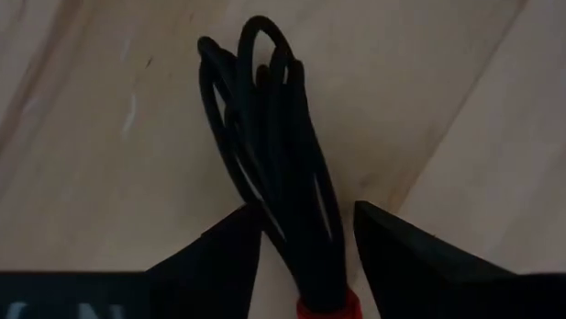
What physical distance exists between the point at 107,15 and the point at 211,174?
0.222 ft

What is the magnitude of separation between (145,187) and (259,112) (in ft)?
0.177

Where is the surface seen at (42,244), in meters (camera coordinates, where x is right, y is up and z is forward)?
(-0.093, -0.033, 0.113)

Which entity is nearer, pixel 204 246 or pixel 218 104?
pixel 204 246

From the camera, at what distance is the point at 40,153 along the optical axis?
10.9 cm

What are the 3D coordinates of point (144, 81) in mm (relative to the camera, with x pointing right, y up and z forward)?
(-51, 28, 108)

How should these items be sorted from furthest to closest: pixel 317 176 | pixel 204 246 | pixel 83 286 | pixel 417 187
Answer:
pixel 417 187
pixel 317 176
pixel 204 246
pixel 83 286

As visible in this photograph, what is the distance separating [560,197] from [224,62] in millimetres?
161

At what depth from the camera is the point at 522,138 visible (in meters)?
0.131

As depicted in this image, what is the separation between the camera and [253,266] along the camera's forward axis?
0.303 feet

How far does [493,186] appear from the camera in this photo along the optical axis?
0.132m

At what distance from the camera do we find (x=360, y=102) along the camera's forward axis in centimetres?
12.0

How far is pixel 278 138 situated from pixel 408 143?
0.062 m

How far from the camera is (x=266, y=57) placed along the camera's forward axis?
0.110 m

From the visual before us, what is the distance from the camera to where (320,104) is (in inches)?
4.67

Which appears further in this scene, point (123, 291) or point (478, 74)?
point (478, 74)

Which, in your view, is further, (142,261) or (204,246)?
(142,261)

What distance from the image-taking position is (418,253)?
0.217 ft

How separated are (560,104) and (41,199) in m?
0.219

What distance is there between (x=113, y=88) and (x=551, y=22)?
0.590ft

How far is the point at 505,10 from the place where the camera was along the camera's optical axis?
122 mm

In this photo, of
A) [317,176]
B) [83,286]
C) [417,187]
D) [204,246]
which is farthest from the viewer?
[417,187]

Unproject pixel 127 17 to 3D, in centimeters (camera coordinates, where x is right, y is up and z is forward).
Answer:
(-5.6, 5.1, 10.7)
